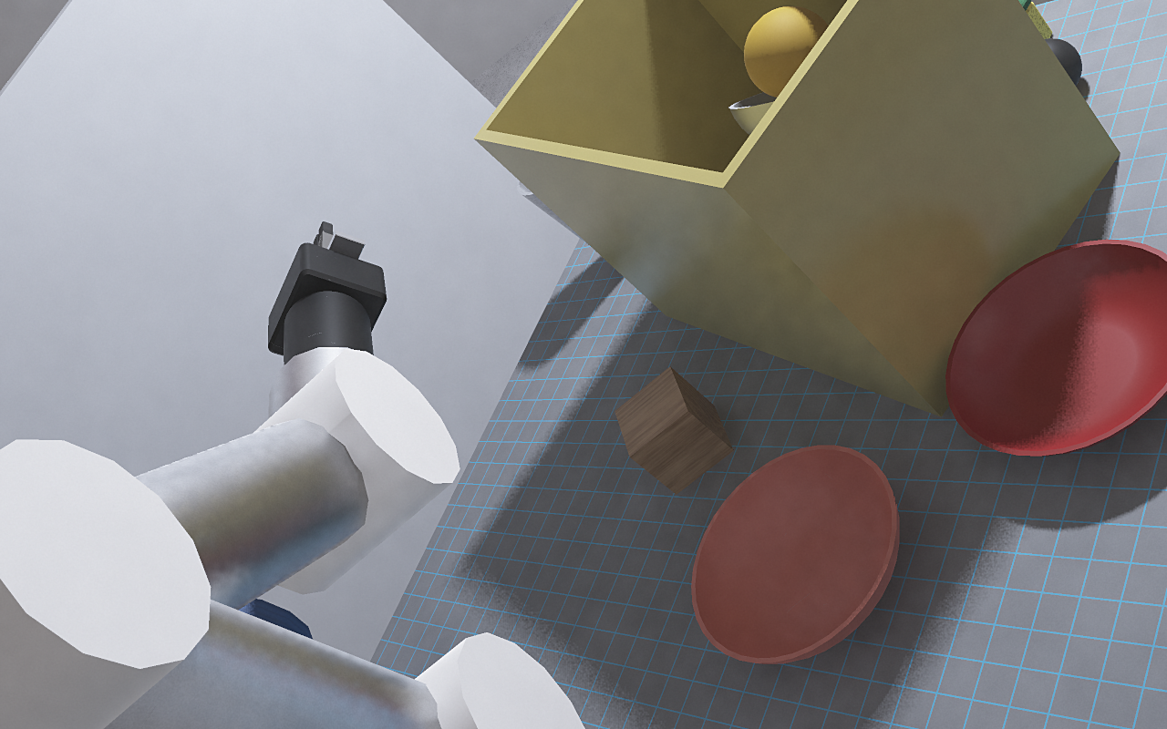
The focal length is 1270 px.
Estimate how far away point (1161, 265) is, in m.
0.678
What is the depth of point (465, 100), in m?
1.327
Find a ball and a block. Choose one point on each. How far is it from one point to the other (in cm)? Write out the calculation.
Ball: at (780, 46), depth: about 76.9 cm
Block: at (673, 431), depth: about 84.2 cm
Offset in the image plane: about 24.5 cm
Depth offset = 84.2 - 76.9 = 7.3 cm
Straight-line distance = sqrt(offset in the image plane^2 + depth offset^2) = sqrt(24.5^2 + 7.3^2) = 25.6 cm
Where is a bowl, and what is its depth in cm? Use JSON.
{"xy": [1064, 350], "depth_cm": 71.5}
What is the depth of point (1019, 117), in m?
0.728
